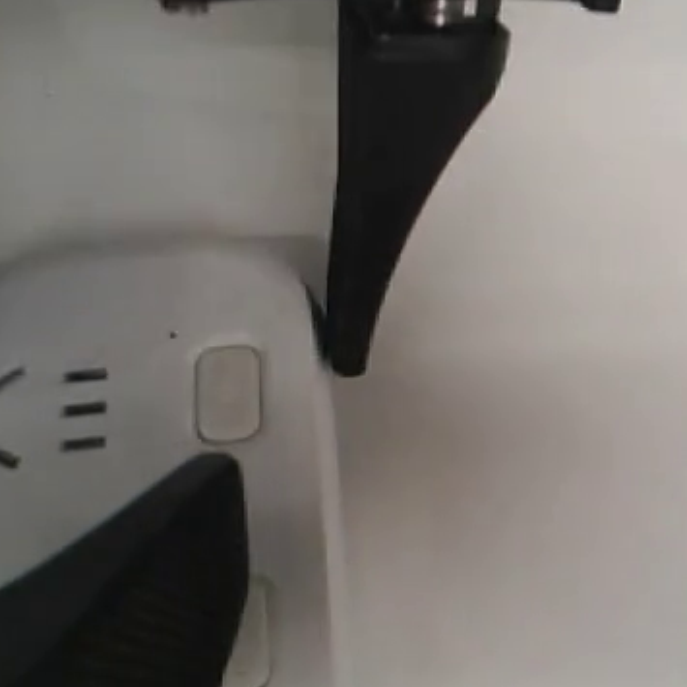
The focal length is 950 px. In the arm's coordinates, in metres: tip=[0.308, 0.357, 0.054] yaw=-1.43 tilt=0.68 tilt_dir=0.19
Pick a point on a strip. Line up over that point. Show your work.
Strip: at (97, 426)
Going straight down, the gripper lands at: (477, 593)
Gap right in the image ≈ -0.067 m
Gap up in the image ≈ 0.027 m
Image right, in the arm's axes = (cos(yaw), sin(yaw)) = (cos(-1.43), sin(-1.43)) = (0.140, -0.990)
Image up, in the arm's axes = (-sin(yaw), cos(yaw)) = (0.990, 0.140)
Move = gap right · image right + gap up · image up = -0.067 · (0.140, -0.990) + 0.027 · (0.990, 0.140) = (0.017, 0.070) m
New position = tip + move = (0.308, 0.357) + (0.017, 0.070) = (0.325, 0.427) m
Length of the move = √(0.017² + 0.070²) = 0.072 m
Already lined up (within 0.02 m)? 0.072 ≥ 0.02, so no
